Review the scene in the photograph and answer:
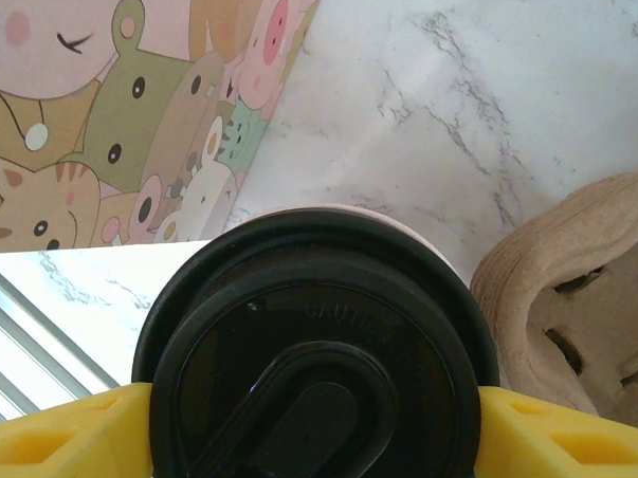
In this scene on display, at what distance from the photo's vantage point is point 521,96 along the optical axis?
0.695 ft

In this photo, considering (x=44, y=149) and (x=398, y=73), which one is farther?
(x=398, y=73)

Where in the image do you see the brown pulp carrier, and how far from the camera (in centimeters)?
[576,296], 17.0 centimeters

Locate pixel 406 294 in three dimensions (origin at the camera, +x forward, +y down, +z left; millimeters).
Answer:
(84, 11, -17)

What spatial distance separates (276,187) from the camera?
0.733 ft

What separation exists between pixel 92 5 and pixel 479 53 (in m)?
0.189

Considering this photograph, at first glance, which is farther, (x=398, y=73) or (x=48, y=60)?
(x=398, y=73)

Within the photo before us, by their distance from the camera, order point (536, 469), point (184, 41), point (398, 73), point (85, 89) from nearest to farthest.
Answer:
point (536, 469)
point (85, 89)
point (184, 41)
point (398, 73)

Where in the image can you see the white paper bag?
(130, 116)

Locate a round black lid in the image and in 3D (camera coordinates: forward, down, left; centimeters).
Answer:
(311,360), at (8.1, 2.4, 0.1)

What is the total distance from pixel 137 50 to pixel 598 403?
0.673 ft

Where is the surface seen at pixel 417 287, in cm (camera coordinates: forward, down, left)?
(8.9, 1.0, -2.1)

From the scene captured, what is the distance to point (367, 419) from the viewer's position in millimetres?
83

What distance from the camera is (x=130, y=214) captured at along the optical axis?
0.418 ft

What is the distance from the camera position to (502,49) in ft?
0.696

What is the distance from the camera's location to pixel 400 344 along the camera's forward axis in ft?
0.277

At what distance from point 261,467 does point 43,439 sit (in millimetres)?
40

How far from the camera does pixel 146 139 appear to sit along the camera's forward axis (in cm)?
11.9

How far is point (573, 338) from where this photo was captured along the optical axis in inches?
6.74

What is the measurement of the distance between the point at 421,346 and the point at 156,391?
55 mm
